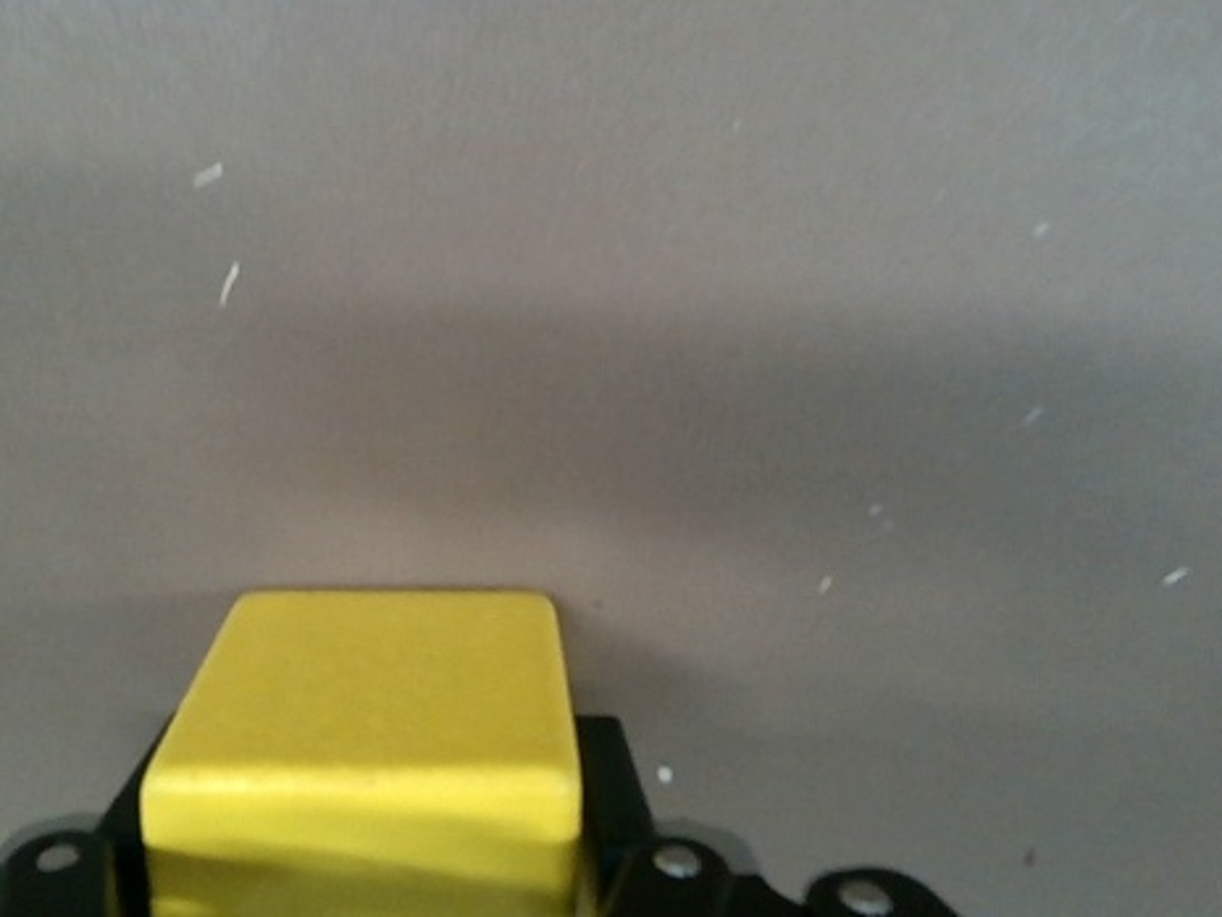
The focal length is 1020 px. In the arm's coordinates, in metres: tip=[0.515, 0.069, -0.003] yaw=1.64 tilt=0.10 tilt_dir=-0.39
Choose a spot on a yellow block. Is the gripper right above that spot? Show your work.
Yellow block: at (361, 792)
Where the gripper would land: (402, 770)
Gap right in the picture ≈ 0.001 m
Gap up in the picture ≈ 0.024 m, ignoring height (the point only appears below the landing spot because of the viewpoint)
Picture right, in the arm's axes = (cos(yaw), sin(yaw)) = (cos(1.64), sin(1.64)) = (-0.069, 0.998)
Picture up, in the arm's axes = (-sin(yaw), cos(yaw)) = (-0.998, -0.069)
Move = gap right × picture right + gap up × picture up = 0.001 × (-0.069, 0.998) + 0.024 × (-0.998, -0.069) = (-0.024, -0.001) m
Target = tip + move = (0.515, 0.069) + (-0.024, -0.001) = (0.491, 0.068) m
Length of the move = √((-0.024)² + (-0.001)²) = 0.024 m
Lined up (within 0.02 m)? 0.024 ≥ 0.02, so no
